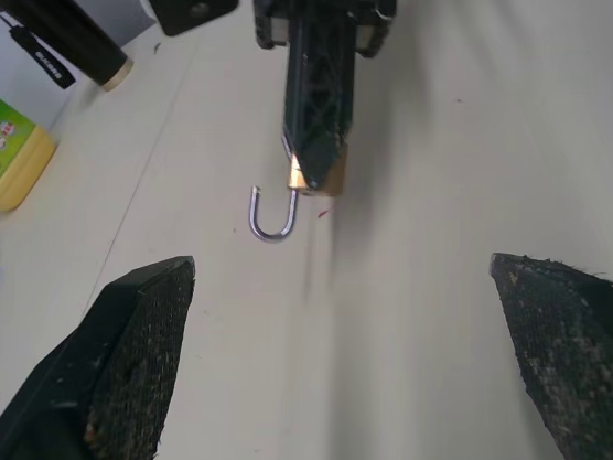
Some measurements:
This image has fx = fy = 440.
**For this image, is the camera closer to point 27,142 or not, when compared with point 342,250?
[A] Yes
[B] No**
B

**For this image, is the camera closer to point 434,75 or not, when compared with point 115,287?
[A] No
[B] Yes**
A

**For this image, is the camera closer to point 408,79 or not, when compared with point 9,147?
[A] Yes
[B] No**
A

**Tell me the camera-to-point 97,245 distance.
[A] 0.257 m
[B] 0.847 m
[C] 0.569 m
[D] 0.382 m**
D

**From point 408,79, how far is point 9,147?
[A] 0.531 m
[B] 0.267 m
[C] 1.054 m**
A

